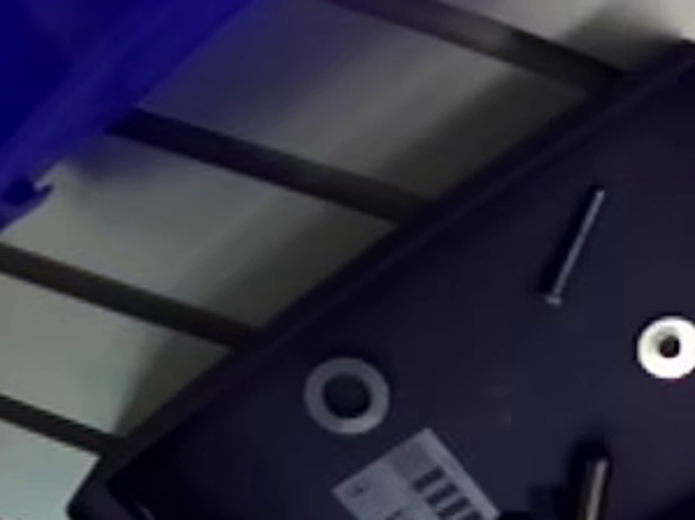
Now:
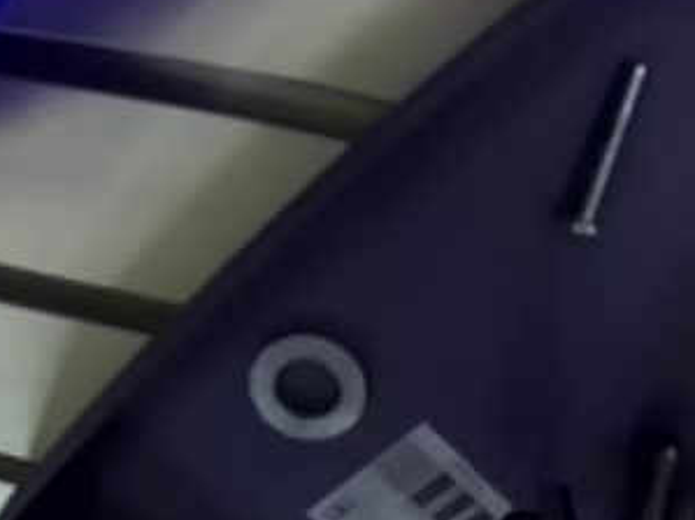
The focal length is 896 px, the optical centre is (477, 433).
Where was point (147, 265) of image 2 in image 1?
[234, 295]
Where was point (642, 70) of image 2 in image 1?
[602, 194]
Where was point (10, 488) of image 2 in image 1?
[95, 456]
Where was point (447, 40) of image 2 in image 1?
[471, 160]
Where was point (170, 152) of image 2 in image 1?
[265, 216]
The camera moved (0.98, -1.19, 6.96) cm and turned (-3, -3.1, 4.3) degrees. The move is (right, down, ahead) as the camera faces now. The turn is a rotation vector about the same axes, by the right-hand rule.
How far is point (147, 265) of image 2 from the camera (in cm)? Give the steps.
Match in image 1: (234, 295)
Lens distortion: too large to triangulate
Depth: about 16.8 cm
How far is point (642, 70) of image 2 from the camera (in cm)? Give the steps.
Match in image 1: (602, 194)
Lens distortion: too large to triangulate
Depth: about 14.0 cm
